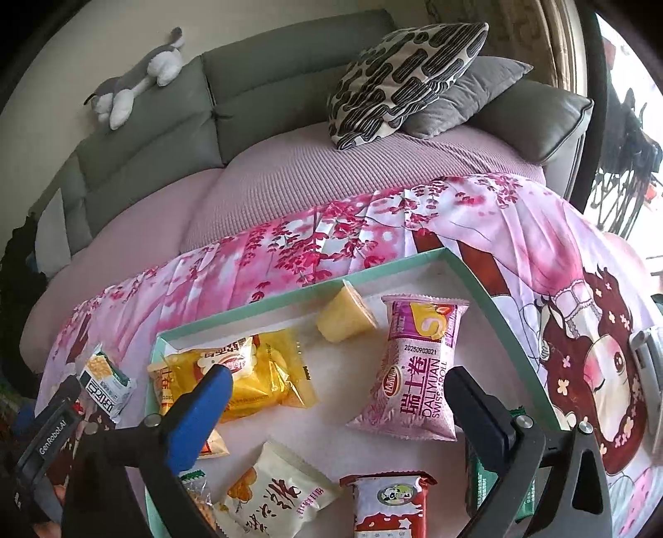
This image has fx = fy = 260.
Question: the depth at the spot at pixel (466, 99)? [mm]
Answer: I'd estimate 367 mm.

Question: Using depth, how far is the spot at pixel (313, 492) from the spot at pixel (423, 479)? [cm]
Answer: Close to 6.4 cm.

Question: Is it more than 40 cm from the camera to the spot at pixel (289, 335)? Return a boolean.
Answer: False

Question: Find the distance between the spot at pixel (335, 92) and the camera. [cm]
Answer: Close to 44.0 cm.

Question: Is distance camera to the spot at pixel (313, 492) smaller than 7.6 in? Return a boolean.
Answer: True

